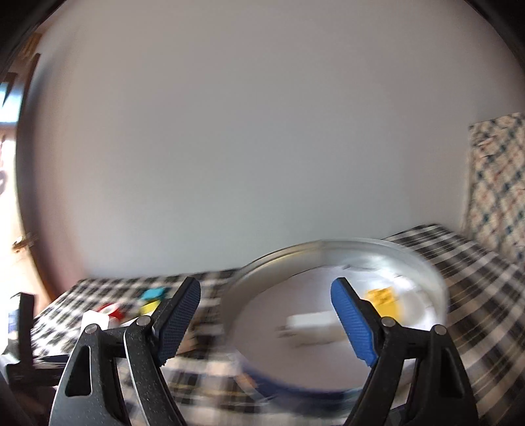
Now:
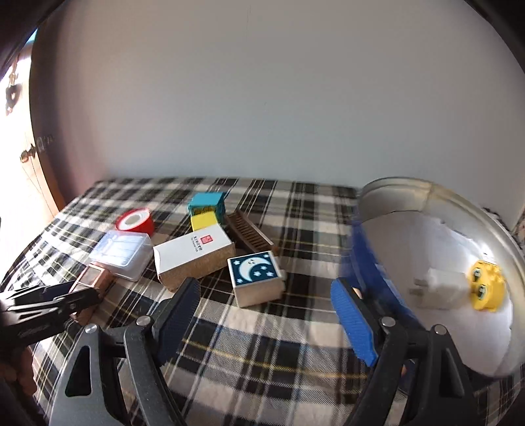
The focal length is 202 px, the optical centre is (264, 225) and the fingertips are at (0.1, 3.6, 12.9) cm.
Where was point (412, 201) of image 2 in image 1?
[308, 261]
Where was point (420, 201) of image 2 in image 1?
[316, 258]
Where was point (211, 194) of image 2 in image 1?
[158, 289]
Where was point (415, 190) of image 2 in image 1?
[304, 252]
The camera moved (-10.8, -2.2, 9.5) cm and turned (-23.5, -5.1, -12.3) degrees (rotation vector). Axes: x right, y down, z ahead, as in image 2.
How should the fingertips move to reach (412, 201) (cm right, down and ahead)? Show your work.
Same point in image 1: (308, 261)
Lens distortion: too large to triangulate
Depth by eye ≈ 22.6 cm
Right of the camera ≈ 20.8 cm
Down from the camera ≈ -3.4 cm
Offset = (right, down, depth) − fingertips = (20.8, -3.4, 22.6) − (0.1, 3.6, 12.9) = (20.7, -7.0, 9.7) cm
If I closed now, would that point be between the fingertips? no
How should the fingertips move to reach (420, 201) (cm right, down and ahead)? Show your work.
Same point in image 1: (316, 258)
Lens distortion: too large to triangulate
Depth by eye ≈ 22.3 cm
Right of the camera ≈ 22.2 cm
Down from the camera ≈ -3.4 cm
Offset = (right, down, depth) − fingertips = (22.2, -3.4, 22.3) − (0.1, 3.6, 12.9) = (22.1, -7.0, 9.4) cm
If I closed now, would that point be between the fingertips? no
